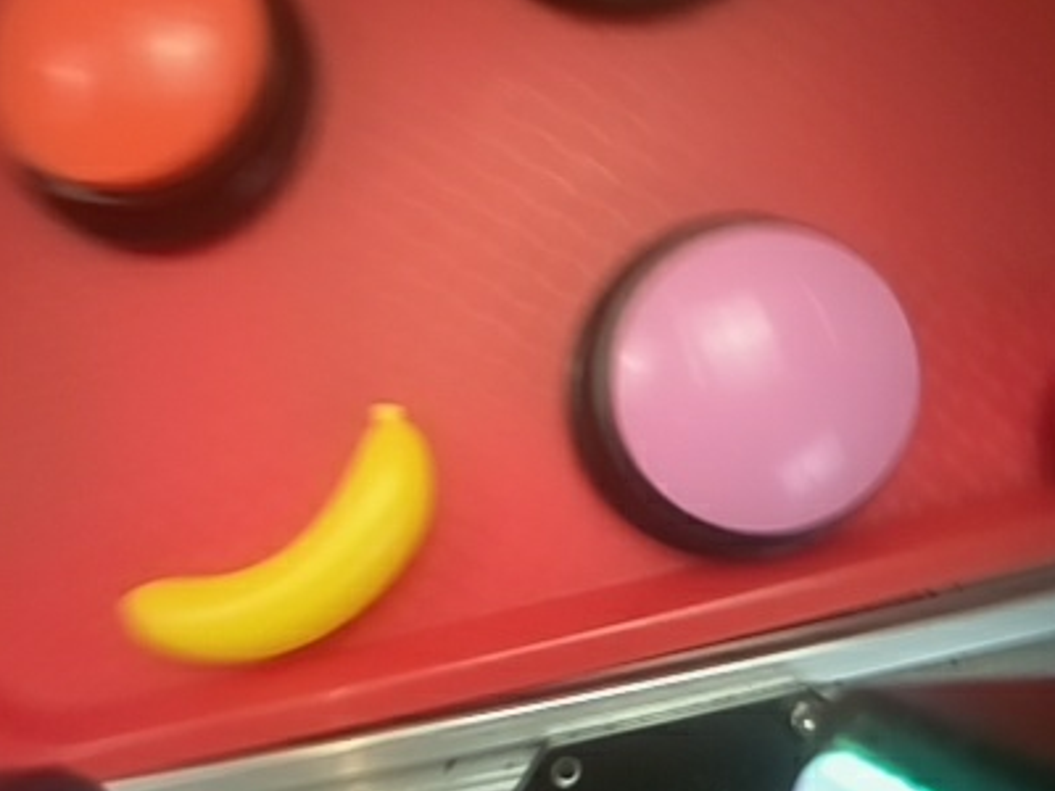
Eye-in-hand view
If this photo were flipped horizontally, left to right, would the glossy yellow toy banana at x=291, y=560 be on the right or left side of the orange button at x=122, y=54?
Left
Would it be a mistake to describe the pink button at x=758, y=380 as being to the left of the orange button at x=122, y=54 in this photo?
Yes
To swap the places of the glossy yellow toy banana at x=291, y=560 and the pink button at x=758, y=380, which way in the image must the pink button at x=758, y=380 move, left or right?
Left
